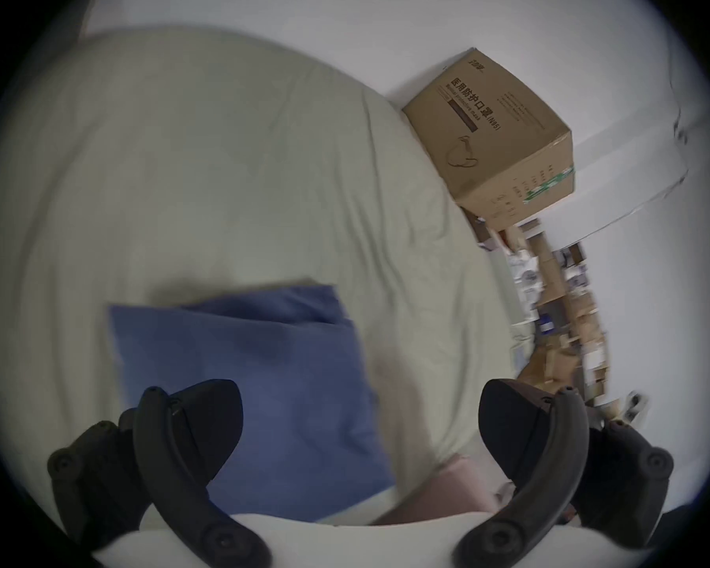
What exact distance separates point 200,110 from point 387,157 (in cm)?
40.7

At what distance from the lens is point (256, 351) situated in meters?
0.166

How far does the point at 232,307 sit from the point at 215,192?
0.127m

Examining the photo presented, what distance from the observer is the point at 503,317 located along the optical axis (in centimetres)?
60.0

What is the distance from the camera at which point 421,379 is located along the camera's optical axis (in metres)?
0.285

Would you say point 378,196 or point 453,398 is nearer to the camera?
point 453,398

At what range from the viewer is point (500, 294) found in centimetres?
65.2

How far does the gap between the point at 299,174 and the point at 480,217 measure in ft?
2.648

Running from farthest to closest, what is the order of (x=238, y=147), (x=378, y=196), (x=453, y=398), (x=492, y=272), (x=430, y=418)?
(x=492, y=272) → (x=378, y=196) → (x=453, y=398) → (x=430, y=418) → (x=238, y=147)

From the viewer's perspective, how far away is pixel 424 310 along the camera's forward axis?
1.122 ft

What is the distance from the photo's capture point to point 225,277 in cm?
18.1

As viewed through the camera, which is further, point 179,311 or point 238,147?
point 238,147

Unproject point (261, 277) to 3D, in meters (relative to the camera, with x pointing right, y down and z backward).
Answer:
(-0.089, -0.006, -0.203)

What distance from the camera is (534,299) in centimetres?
70.0

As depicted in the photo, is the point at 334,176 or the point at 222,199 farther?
the point at 334,176

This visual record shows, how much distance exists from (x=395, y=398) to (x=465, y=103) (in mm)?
980

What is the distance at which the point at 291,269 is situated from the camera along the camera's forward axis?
0.226 m

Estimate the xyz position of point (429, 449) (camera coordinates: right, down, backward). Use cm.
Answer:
(10.4, 23.4, -25.0)

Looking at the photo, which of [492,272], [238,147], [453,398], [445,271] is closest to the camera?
[238,147]

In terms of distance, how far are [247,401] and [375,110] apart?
80.3 centimetres

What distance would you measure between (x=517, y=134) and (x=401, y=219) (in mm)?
567

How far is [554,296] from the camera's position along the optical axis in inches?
47.61

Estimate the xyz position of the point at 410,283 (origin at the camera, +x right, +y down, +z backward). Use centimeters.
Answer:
(8.7, -0.1, -34.2)
